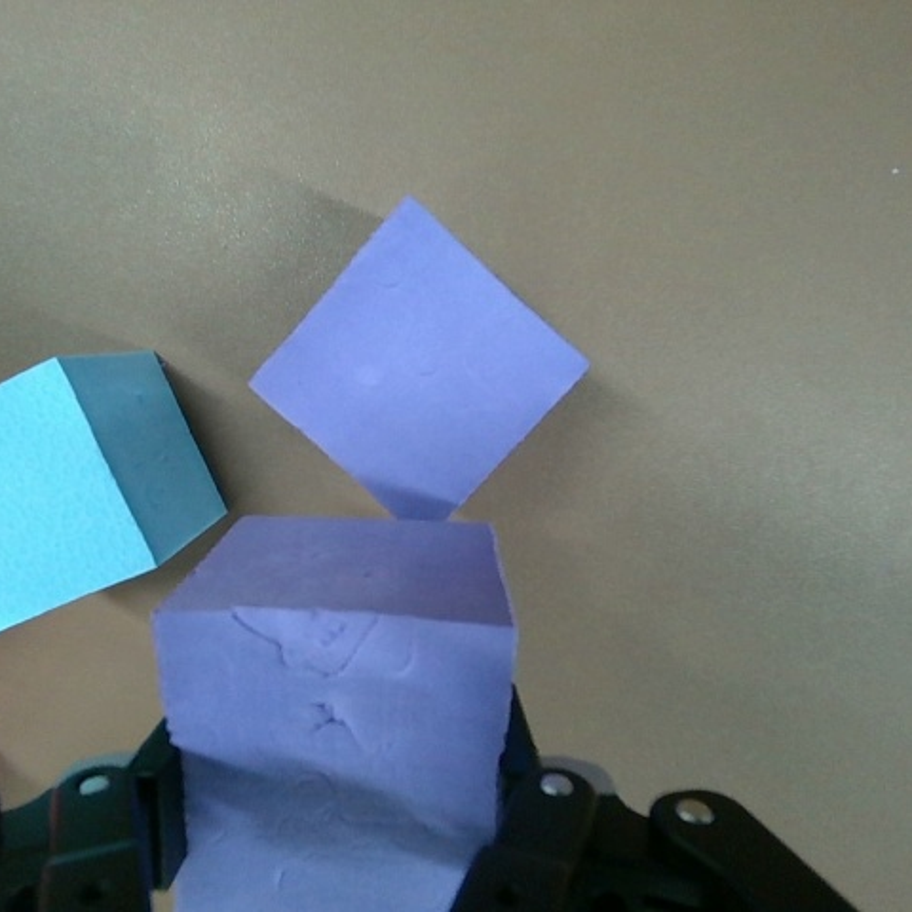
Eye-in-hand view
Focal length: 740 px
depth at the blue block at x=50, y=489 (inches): 7.5
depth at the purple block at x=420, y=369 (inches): 7.0
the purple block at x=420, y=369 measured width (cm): 5.8
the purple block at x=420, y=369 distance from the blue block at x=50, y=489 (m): 0.101
